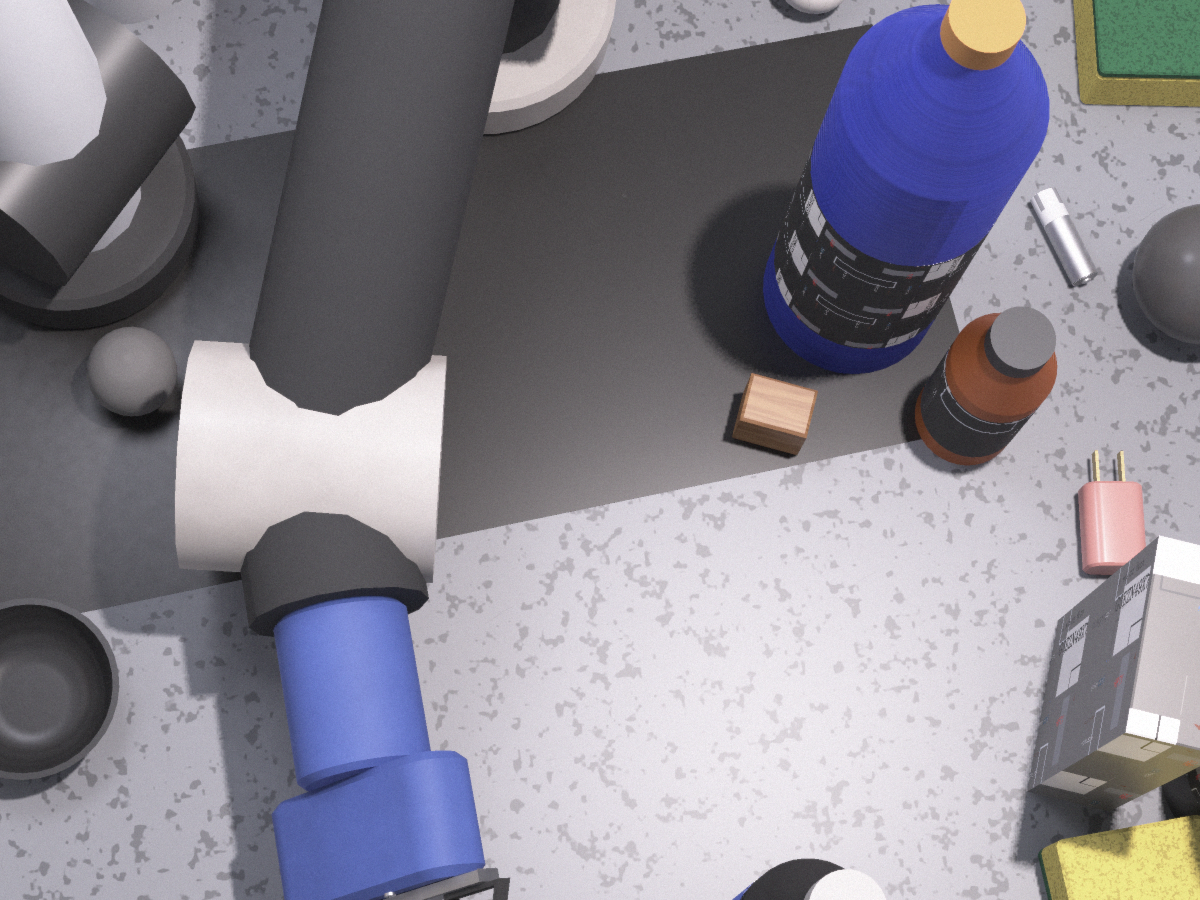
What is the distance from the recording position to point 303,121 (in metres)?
1.05

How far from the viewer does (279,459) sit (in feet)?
3.45

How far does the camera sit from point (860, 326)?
1.16 meters

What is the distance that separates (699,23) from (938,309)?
21.5 cm

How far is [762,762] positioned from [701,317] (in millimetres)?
225

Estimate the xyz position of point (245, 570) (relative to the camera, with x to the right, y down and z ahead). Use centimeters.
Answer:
(-15.5, 5.3, 107.7)

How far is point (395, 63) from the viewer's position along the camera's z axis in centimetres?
102.2

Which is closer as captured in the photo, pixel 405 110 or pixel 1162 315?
pixel 405 110

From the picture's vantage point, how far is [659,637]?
1.19m

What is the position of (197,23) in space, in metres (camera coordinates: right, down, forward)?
(-0.205, -0.217, 1.257)

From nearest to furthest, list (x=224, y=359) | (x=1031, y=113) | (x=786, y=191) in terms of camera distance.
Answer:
(x=1031, y=113) < (x=224, y=359) < (x=786, y=191)

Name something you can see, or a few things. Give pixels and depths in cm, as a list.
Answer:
- charger (1110, 521): 119.6 cm
- battery (1064, 236): 124.5 cm

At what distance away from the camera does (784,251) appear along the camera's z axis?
117.0cm

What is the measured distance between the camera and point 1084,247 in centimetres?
124.5

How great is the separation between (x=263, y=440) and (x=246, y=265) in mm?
193

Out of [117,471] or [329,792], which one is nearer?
[329,792]

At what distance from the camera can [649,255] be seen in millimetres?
1240
